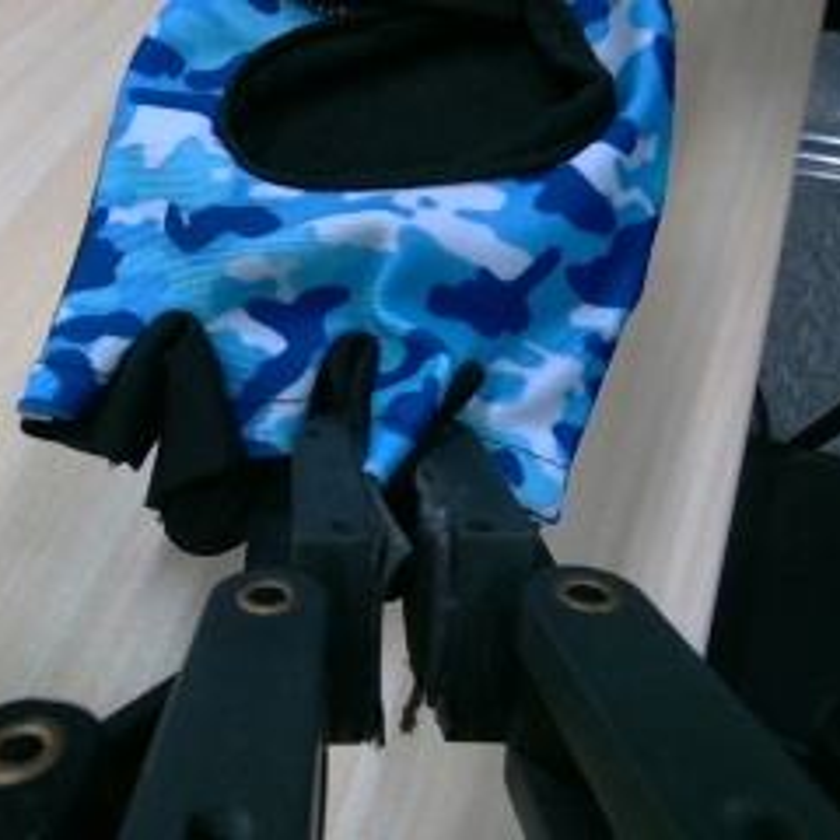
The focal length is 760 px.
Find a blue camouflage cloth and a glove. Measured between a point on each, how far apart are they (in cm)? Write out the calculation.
Blue camouflage cloth: pixel (481, 271), depth ~ 8.8 cm
Glove: pixel (383, 180), depth ~ 8.9 cm
Offset in the image plane ~ 1.6 cm
Depth offset = 8.9 - 8.8 = 0.1 cm
Straight-line distance = sqrt(offset in the image plane**2 + depth offset**2) = sqrt(1.6**2 + 0.1**2) = 1.6 cm
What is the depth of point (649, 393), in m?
0.162
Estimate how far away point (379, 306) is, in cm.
9.0
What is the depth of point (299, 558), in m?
0.073
